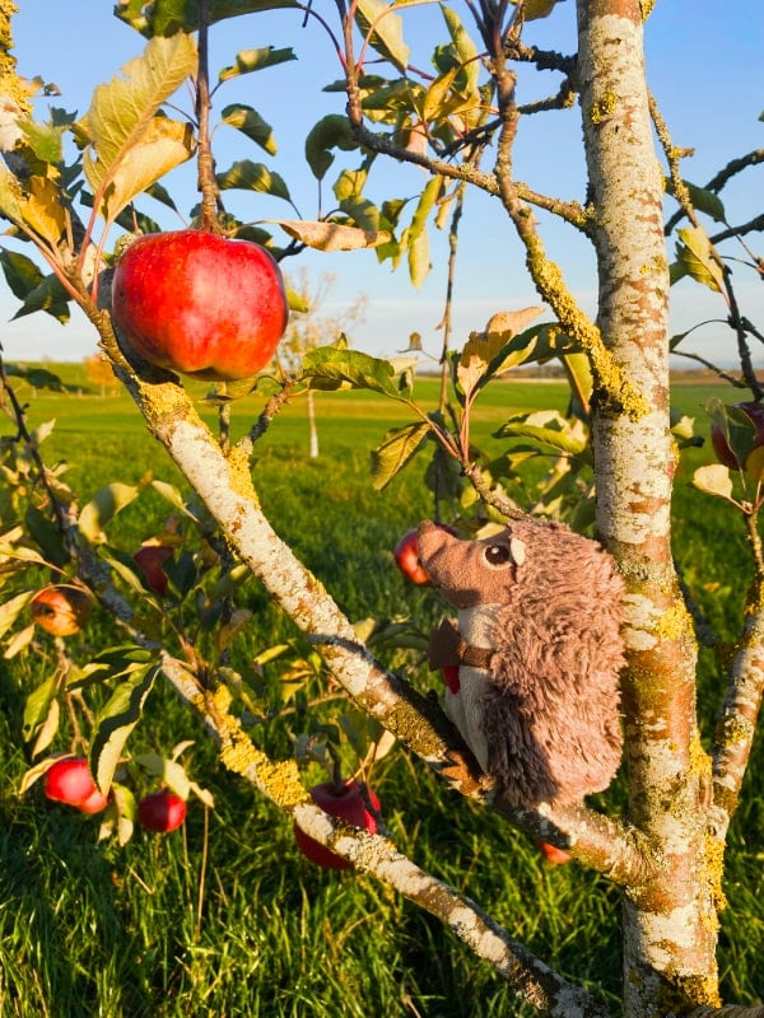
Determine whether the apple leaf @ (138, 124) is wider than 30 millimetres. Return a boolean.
true
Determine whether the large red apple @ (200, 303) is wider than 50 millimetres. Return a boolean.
true
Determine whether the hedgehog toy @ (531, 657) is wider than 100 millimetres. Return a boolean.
false
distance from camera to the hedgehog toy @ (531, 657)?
around 49.1 centimetres
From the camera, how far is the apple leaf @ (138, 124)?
around 47.6 centimetres
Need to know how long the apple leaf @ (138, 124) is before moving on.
around 8.2 centimetres
